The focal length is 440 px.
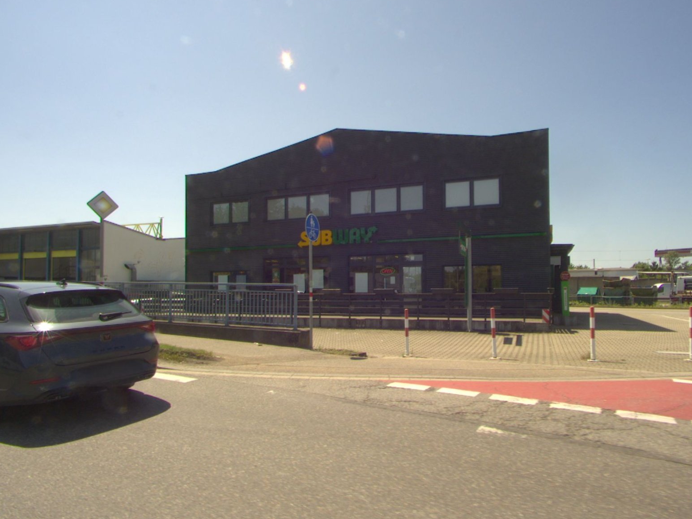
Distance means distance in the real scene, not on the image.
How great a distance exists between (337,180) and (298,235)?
3086 millimetres

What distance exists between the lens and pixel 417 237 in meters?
18.7

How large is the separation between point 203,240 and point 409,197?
1123 cm

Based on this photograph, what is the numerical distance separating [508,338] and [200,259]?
54.2 feet

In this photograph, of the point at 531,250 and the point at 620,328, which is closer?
the point at 620,328

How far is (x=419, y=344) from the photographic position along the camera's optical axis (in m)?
12.0

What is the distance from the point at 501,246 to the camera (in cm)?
1723

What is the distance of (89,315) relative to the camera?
16.6ft

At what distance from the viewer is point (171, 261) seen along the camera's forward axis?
38.1 meters

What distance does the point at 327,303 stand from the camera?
17.0 meters

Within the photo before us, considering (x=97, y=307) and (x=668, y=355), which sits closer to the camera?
(x=97, y=307)

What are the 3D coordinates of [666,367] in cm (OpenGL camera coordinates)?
(578, -186, -751)

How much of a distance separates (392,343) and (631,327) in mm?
9646

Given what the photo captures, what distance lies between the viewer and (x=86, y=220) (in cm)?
3284

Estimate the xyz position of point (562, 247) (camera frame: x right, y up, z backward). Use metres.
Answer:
(11.65, 0.63, -22.99)

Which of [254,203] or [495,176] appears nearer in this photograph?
[495,176]

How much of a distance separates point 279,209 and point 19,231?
26.7 metres

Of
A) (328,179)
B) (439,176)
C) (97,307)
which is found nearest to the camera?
(97,307)

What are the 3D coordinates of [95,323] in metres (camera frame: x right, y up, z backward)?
(-2.64, -0.66, -4.83)

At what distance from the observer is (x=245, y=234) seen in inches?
881

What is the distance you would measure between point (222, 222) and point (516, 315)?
15107 millimetres

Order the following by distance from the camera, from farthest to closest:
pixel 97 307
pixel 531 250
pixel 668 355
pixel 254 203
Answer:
1. pixel 254 203
2. pixel 531 250
3. pixel 668 355
4. pixel 97 307

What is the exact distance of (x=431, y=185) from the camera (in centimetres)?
1858
